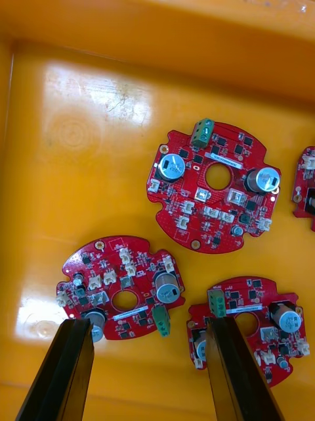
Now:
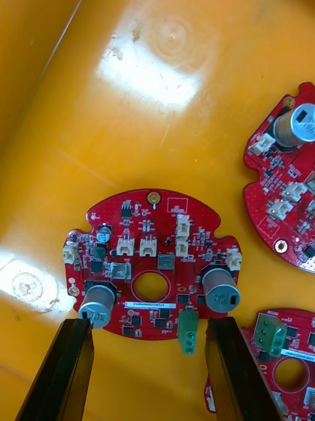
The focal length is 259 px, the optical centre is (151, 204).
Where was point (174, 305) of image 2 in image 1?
[146, 307]
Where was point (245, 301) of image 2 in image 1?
[196, 286]
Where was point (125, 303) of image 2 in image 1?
[113, 317]
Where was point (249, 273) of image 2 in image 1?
[190, 266]
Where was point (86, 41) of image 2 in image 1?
[19, 158]
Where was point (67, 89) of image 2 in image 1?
[19, 193]
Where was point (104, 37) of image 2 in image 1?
[29, 151]
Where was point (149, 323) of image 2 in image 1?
[136, 325]
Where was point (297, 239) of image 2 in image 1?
[205, 236]
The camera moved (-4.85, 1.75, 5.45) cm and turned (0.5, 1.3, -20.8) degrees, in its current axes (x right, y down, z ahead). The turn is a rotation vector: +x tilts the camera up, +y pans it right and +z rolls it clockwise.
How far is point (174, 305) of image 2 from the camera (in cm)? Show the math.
Match in image 1: (146, 307)
Lens distortion: small
Corrected for the turn = (146, 307) rotated by (-0.5, -1.3, 20.8) degrees = (103, 300)
Disparity in x = 103 − 174 = -71 px
Pixels from centre = 103 − 151 = -48 px
Depth = (focal length × move right − pixels from centre × move ahead) ÷ disparity = (259 × (-4.85) − (-48) × 5.45) ÷ (-71) = (-1256.15 − (-261.6)) ÷ (-71) = -994.55 ÷ (-71) = 14.0 cm
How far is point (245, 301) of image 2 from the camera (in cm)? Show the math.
Match in image 1: (196, 286)
Lens distortion: small
Corrected for the turn = (196, 286) rotated by (-0.5, -1.3, 20.8) degrees = (158, 298)
Disparity in x = 158 − 245 = -87 px
Pixels from centre = 158 − 151 = 7 px
Depth = (focal length × move right − pixels from centre × move ahead) ÷ disparity = (259 × (-4.85) − 7 × 5.45) ÷ (-87) = (-1256.15 − 38.15) ÷ (-87) = -1294.3 ÷ (-87) = 14.9 cm
